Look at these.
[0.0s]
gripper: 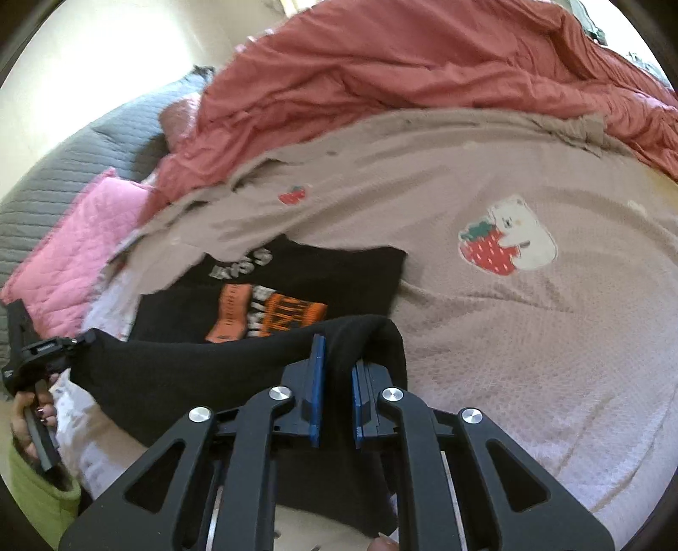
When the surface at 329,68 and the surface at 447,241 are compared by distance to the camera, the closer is the surface at 447,241.
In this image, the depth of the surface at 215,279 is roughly 31.4 cm.
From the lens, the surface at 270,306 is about 22.3 cm away.
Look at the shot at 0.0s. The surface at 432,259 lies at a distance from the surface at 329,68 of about 45.6 cm.
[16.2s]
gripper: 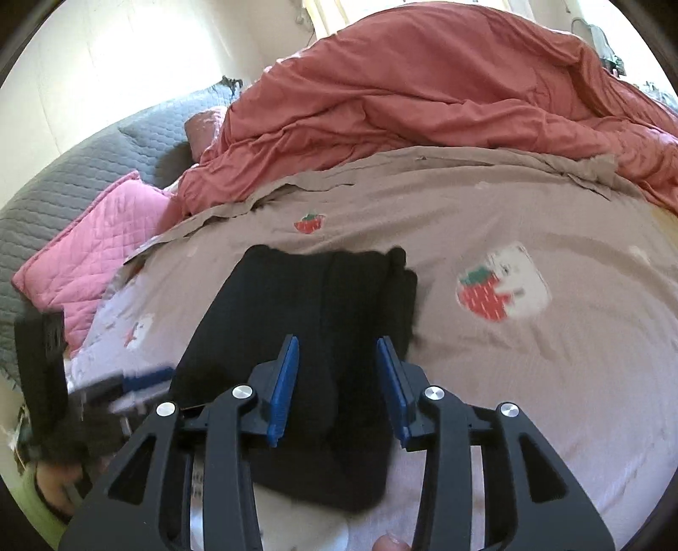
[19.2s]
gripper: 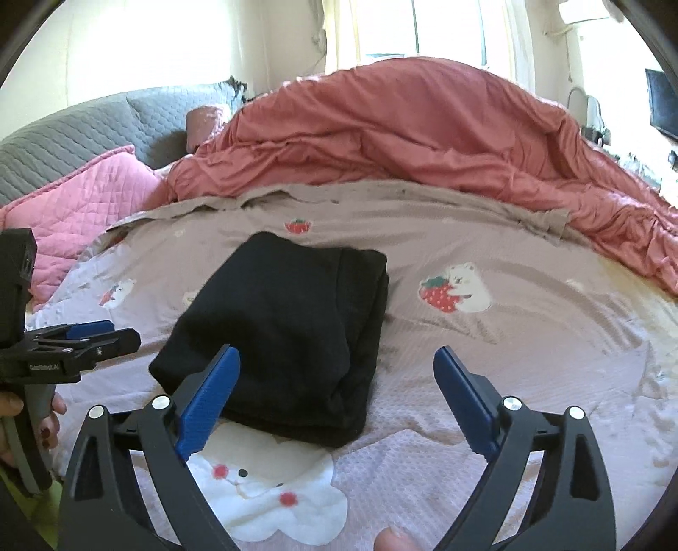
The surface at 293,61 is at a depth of 196.6 cm.
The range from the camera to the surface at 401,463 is 14.8 cm.
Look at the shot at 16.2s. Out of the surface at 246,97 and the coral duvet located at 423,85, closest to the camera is the coral duvet located at 423,85.
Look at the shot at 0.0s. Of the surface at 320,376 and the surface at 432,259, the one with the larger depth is the surface at 432,259.
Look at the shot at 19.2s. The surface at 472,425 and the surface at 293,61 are 302.5 cm apart.
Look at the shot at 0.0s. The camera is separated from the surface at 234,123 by 50.2 cm.
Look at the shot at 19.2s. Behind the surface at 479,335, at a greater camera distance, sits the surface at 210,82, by 107.9 cm.
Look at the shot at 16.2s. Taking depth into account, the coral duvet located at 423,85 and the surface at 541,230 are 37.1 cm apart.
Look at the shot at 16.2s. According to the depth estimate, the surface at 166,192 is 81.2 cm from the camera.
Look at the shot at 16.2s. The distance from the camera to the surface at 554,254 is 20.0 cm.
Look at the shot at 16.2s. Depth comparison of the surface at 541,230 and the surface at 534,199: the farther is the surface at 534,199.
